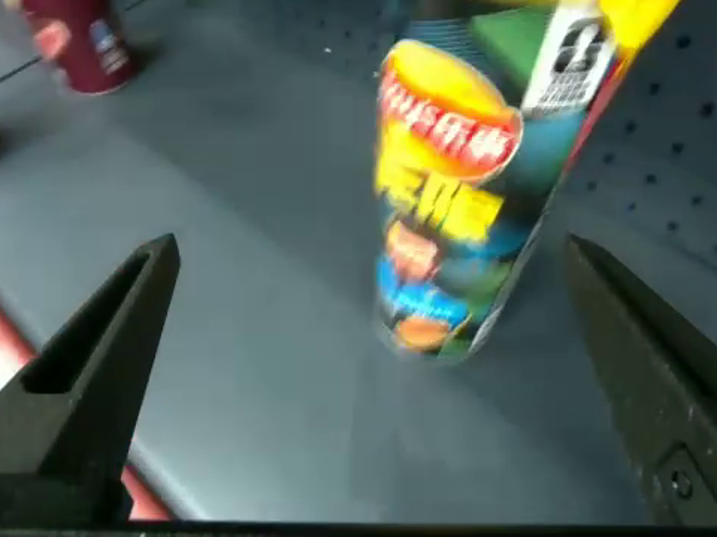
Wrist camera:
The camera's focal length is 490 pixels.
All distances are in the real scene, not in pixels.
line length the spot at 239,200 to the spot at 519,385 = 0.213 m
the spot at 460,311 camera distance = 0.225 m
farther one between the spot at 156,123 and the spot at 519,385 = The spot at 156,123
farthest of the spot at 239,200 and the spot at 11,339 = The spot at 239,200
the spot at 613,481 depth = 0.245 m
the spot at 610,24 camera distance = 0.114 m
